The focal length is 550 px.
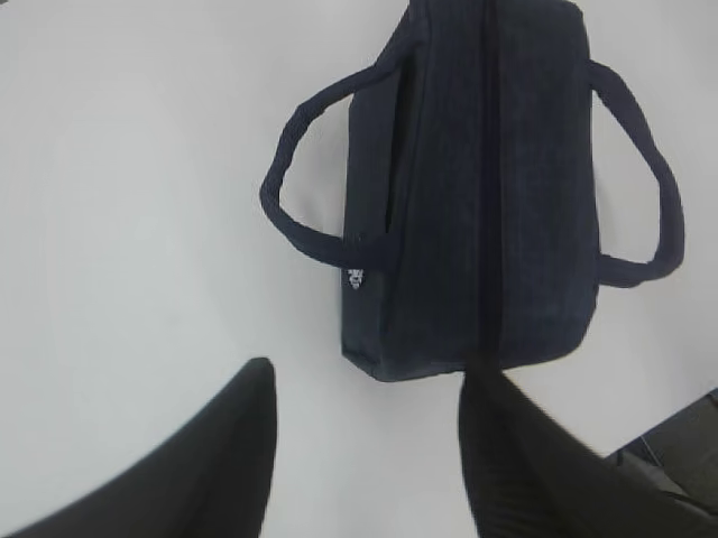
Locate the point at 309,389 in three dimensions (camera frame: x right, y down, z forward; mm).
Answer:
(-40, 111, 443)

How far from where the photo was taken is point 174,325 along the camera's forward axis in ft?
1.452

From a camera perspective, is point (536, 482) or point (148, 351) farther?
point (148, 351)

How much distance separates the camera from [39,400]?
0.429 meters

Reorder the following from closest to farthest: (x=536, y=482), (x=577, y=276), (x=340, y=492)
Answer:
(x=536, y=482)
(x=577, y=276)
(x=340, y=492)

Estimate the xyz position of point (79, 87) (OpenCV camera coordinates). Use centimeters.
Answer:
(-23.5, -13.7, 46.6)

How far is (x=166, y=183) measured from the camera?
0.459 m

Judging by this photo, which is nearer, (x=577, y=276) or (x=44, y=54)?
(x=577, y=276)

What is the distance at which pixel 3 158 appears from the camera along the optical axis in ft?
1.490

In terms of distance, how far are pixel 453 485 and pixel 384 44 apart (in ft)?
1.228

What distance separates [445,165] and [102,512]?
24.5 centimetres

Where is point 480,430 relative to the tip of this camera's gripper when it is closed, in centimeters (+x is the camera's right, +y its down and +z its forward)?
(1.9, -0.3, -1.9)

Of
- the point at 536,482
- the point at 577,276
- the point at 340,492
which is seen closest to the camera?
the point at 536,482

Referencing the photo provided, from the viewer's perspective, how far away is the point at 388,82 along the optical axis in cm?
33.4

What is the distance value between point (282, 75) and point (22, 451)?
14.25 inches

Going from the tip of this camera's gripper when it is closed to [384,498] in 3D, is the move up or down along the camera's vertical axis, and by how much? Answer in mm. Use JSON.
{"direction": "down", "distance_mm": 158}

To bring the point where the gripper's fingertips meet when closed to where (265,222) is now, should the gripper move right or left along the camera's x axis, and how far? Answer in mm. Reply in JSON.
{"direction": "left", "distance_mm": 81}

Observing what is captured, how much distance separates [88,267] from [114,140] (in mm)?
107

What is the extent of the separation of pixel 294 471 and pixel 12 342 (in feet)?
0.791

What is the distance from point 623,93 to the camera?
339 millimetres

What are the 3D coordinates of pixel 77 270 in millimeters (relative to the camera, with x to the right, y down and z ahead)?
(-225, 16, 444)

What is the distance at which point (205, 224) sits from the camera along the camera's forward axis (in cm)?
45.6

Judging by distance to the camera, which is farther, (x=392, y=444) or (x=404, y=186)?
(x=392, y=444)

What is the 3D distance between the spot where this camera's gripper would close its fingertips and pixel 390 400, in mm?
338

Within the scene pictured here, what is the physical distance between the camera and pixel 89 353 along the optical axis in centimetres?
43.6

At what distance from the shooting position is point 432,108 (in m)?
0.290

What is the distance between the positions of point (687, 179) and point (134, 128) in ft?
1.563
